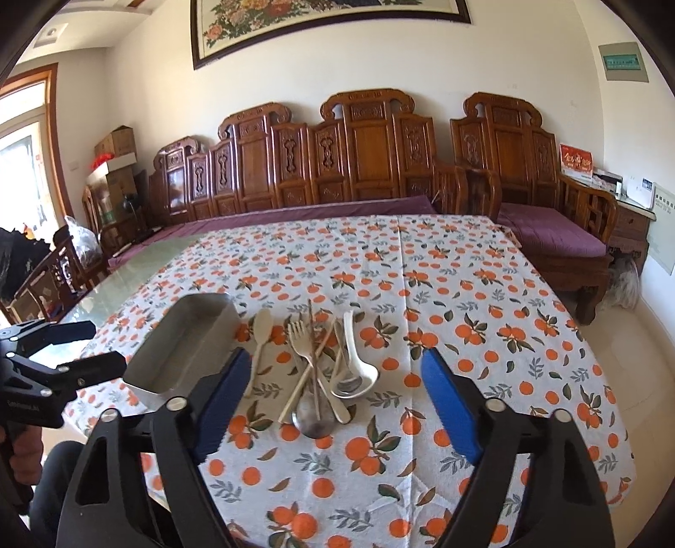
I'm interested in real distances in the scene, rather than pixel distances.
straight-line distance point x=141, y=405 to point x=512, y=237 - 105.1 centimetres
Euclidean point x=122, y=278–point x=355, y=75 - 150.7 centimetres
depth reading for point x=355, y=75 - 111.7 centimetres
depth to point x=136, y=216 - 149.5 centimetres
more distant of point x=487, y=418 / point x=122, y=278 - point x=122, y=278
straight-line distance point x=202, y=117 to point x=487, y=418 - 202.6 centimetres
